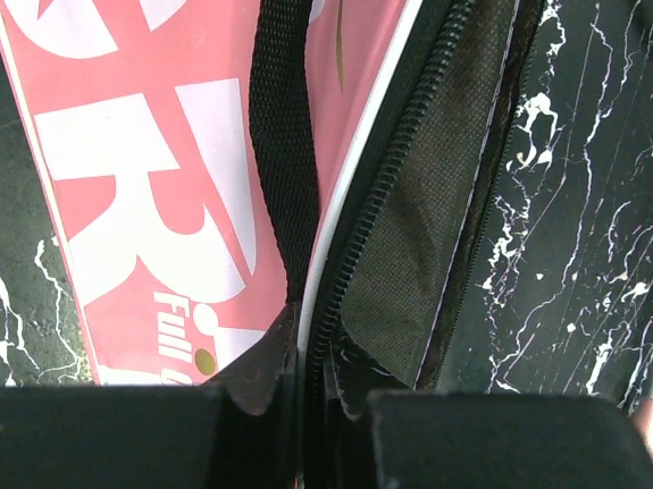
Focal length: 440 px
[INFO] range to pixel (86,110) (millimetres): 184
[INFO] pixel (328,320) depth value (millimetres): 100
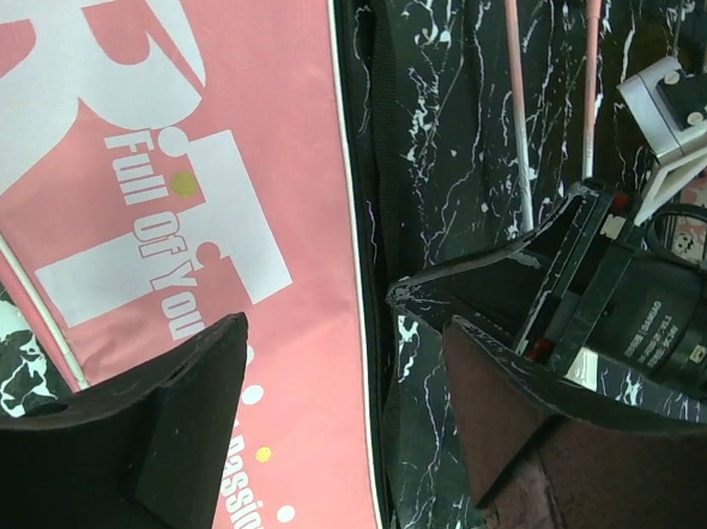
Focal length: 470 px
[INFO] range to pixel (183,243) (millimetres): 213
[INFO] pixel (429,131) depth value (millimetres): 303
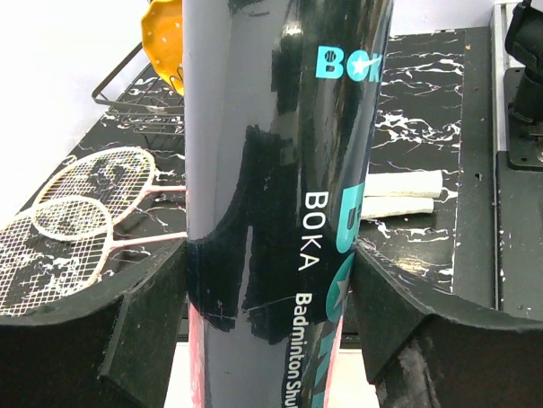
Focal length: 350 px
[INFO] range to pixel (204,126) (millimetres): 100
[INFO] pixel (159,199) depth value (millimetres): 549
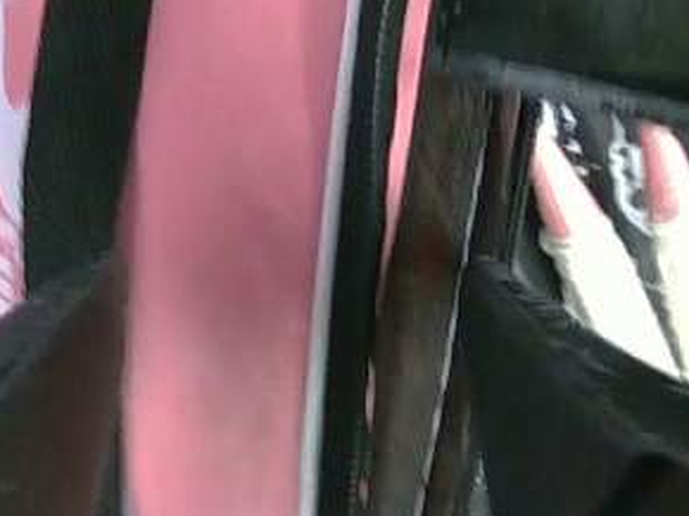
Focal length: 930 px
[INFO] range to pixel (595,181) (millimetres): 388
[INFO] pixel (633,181) depth value (millimetres): 395
